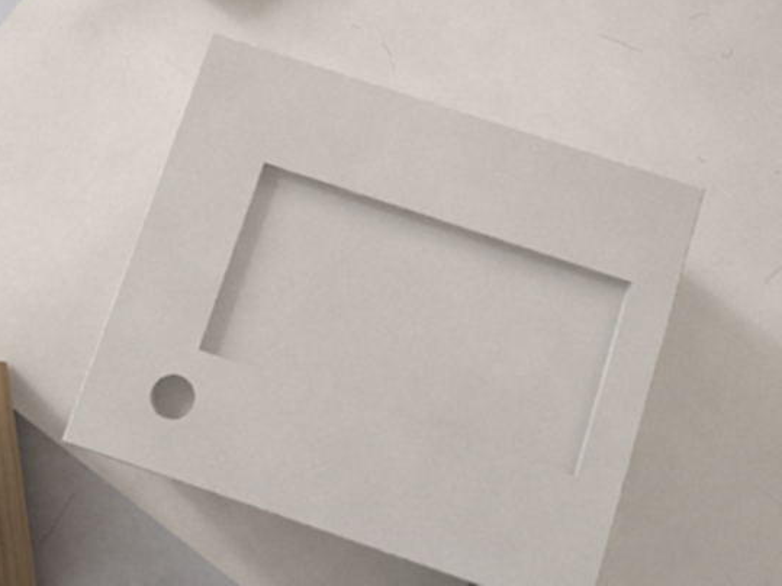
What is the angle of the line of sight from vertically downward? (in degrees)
7

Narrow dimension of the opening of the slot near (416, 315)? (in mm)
53

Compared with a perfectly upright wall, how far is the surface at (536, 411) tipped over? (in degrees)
90

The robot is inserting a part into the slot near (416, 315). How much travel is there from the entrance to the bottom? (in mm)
3

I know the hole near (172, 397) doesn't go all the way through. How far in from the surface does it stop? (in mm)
5

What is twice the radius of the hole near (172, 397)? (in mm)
12

